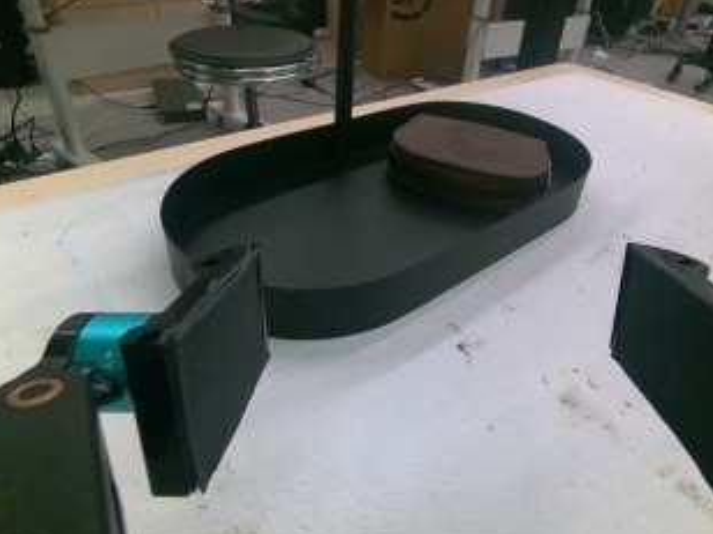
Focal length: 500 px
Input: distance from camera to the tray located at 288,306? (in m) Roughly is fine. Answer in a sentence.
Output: Along the camera's viewing axis, the tray located at 288,306 is 0.2 meters out.
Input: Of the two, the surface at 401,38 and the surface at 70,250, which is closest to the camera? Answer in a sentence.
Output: Of the surface at 401,38 and the surface at 70,250, the camera is closer to the surface at 70,250.
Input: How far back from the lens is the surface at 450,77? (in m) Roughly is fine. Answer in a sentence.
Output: Along the camera's viewing axis, the surface at 450,77 is 2.6 meters out.
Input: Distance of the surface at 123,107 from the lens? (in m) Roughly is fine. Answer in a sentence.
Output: The distance from the camera to the surface at 123,107 is 2.1 meters.
